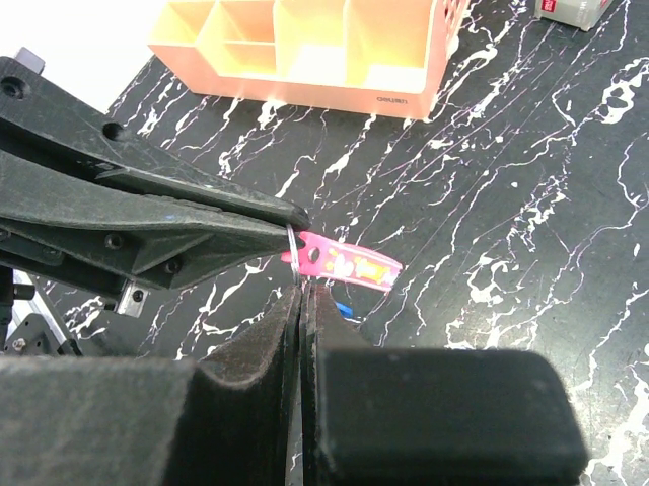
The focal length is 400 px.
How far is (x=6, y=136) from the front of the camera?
139 mm

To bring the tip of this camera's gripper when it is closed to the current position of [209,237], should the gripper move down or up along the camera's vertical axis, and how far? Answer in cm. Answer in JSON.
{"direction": "up", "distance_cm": 2.1}

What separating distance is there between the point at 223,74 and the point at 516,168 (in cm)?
33.4

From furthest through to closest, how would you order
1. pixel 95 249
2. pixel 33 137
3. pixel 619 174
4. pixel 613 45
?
1. pixel 613 45
2. pixel 619 174
3. pixel 95 249
4. pixel 33 137

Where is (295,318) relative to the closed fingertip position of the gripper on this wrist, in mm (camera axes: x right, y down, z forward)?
(-1, 5, -28)

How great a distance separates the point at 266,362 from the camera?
2.98 inches

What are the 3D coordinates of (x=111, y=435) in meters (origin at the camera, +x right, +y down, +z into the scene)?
(-0.016, 0.014, 0.030)

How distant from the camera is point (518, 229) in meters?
0.33

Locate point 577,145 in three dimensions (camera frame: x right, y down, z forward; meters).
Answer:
(0.217, -0.087, 0.340)

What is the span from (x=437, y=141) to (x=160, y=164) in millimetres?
300

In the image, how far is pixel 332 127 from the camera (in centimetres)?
43.6

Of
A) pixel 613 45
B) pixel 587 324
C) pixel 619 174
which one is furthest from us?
pixel 613 45

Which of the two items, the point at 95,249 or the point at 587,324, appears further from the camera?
the point at 587,324

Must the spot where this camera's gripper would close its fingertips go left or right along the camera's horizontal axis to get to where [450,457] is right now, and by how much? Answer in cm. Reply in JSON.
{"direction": "right", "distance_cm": 1.7}

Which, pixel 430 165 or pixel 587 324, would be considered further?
pixel 430 165

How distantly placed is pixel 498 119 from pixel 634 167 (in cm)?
11.6

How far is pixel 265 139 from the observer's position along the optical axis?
46.3cm

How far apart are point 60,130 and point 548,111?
377 mm

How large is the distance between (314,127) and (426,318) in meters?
0.24

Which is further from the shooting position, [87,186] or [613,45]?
[613,45]

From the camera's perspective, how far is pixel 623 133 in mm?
330

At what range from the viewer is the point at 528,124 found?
361 mm

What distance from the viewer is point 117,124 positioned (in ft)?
0.50

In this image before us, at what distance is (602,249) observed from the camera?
30.8 centimetres

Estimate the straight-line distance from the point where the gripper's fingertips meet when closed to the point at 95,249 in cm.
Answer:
8.8

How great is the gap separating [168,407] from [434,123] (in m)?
0.40

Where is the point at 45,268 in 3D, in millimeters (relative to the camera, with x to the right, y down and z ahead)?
(-116, 9, 163)
